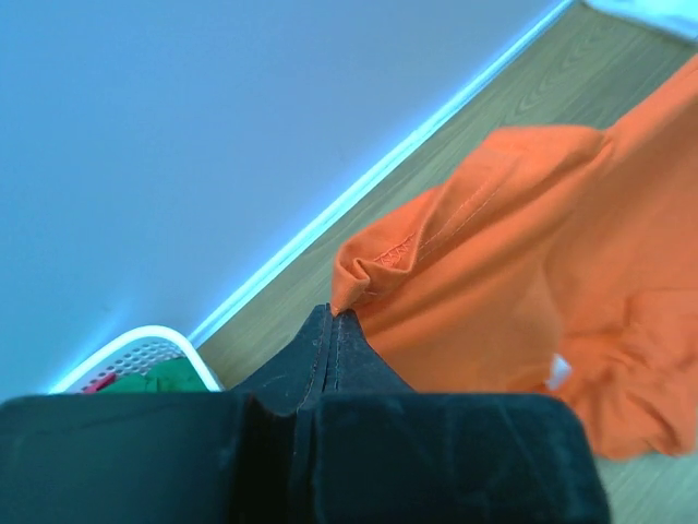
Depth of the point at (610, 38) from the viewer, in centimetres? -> 57.0 centimetres
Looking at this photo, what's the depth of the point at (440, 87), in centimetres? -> 55.6 centimetres
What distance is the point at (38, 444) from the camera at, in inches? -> 1.2 inches
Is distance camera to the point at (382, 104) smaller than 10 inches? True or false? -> False
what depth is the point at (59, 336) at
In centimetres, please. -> 40.8 centimetres
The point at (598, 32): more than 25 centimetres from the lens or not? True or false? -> True
